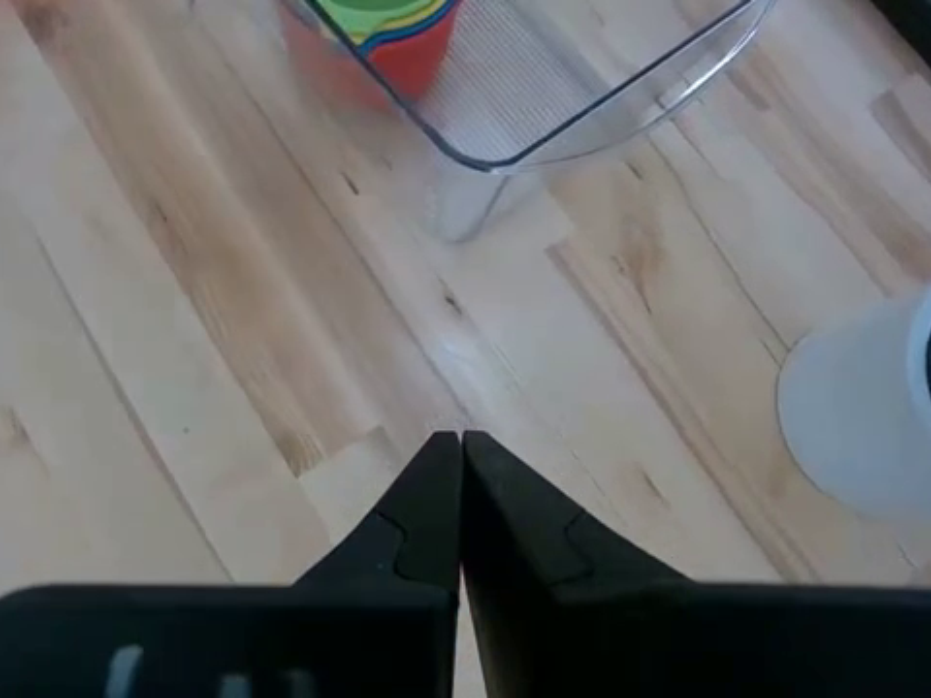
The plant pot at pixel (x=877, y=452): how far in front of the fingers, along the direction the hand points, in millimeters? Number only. 118
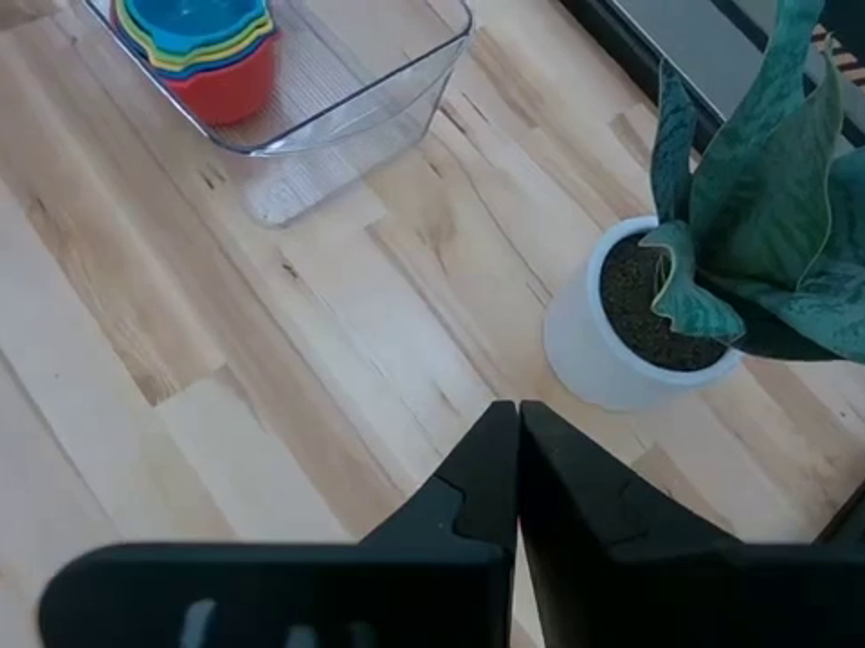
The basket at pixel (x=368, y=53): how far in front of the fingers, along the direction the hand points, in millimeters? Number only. 362
